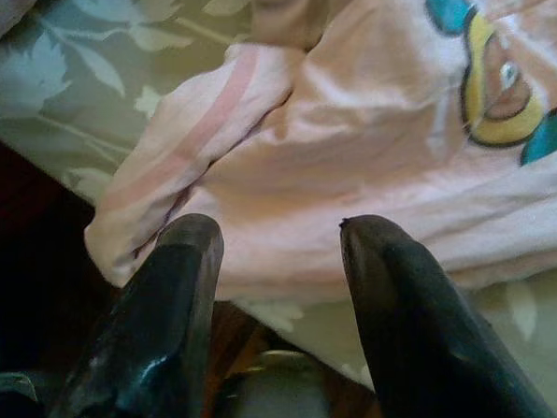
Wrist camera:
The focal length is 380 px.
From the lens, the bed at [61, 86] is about 0.211 metres away.
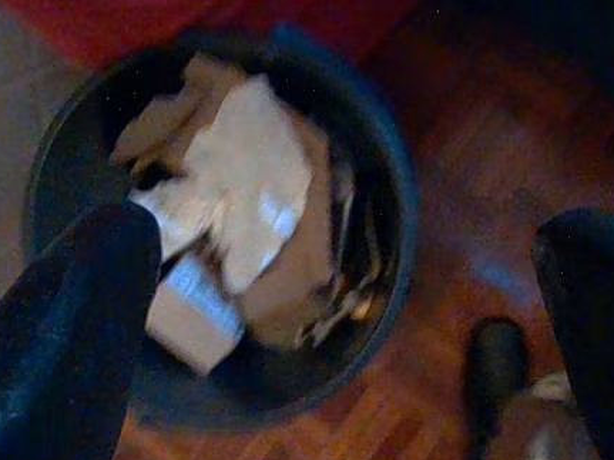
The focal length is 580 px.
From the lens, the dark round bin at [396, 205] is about 0.389 metres away.
